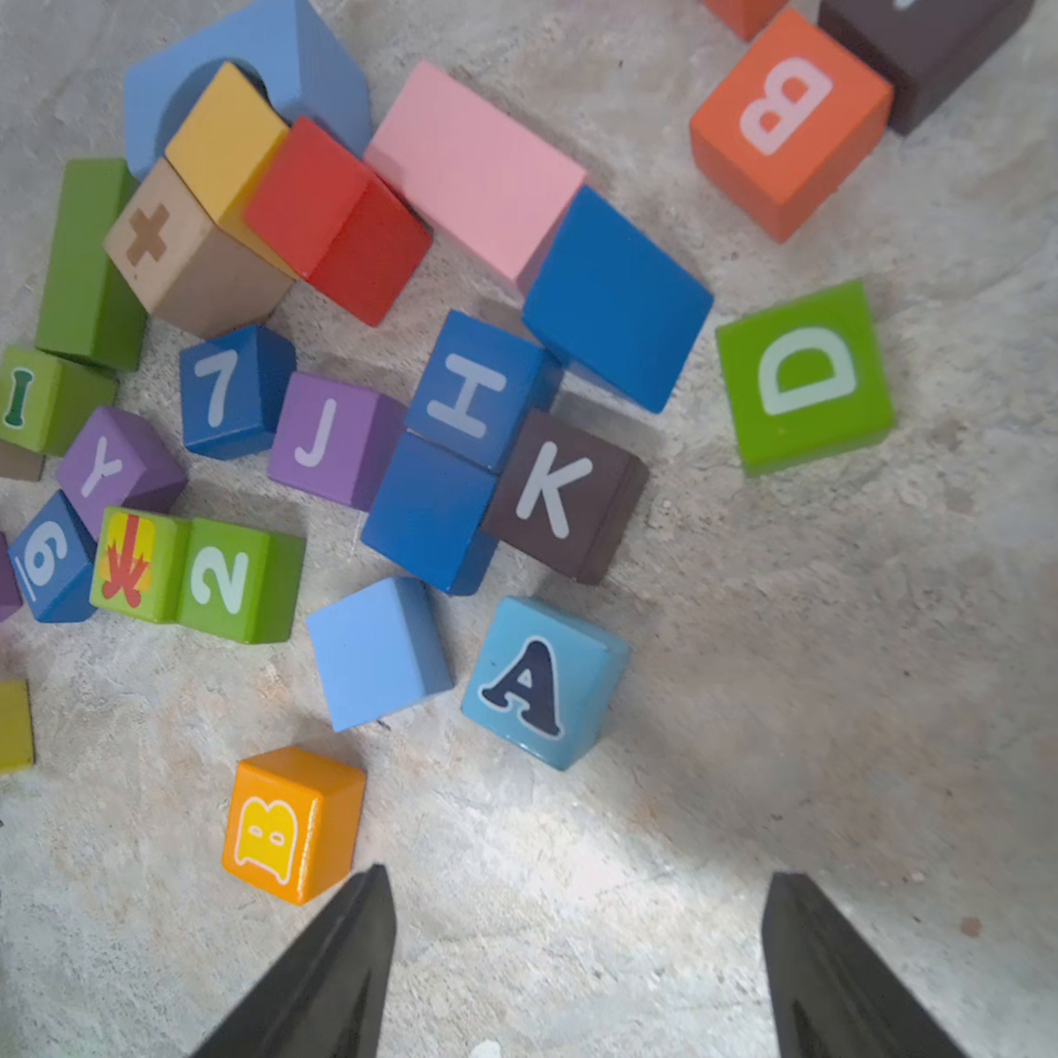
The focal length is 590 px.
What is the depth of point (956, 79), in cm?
13.0
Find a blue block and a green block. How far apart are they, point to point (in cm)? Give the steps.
Blue block: at (616, 306), depth ≈ 13.4 cm
Green block: at (799, 354), depth ≈ 12.5 cm
Difference in the image plane ≈ 4.0 cm
Depth difference = 13.4 - 12.5 = 0.9 cm
Distance = sqrt(difference in the image plane^2 + depth difference^2) = sqrt(4.0^2 + 0.9^2) = 4.1 cm
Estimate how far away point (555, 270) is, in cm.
12.9
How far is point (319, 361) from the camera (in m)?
0.18
